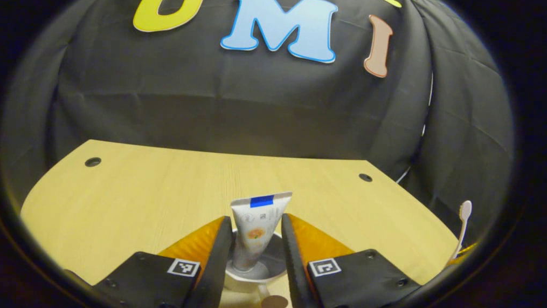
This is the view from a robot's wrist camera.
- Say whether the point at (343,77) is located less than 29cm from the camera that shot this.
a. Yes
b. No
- b. No
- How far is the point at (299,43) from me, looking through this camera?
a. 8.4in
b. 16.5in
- b. 16.5in
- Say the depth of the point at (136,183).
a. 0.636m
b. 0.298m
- b. 0.298m
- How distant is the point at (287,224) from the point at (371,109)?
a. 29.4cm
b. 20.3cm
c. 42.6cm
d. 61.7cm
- d. 61.7cm
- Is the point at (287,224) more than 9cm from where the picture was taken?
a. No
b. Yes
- b. Yes
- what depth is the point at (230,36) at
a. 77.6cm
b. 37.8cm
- b. 37.8cm
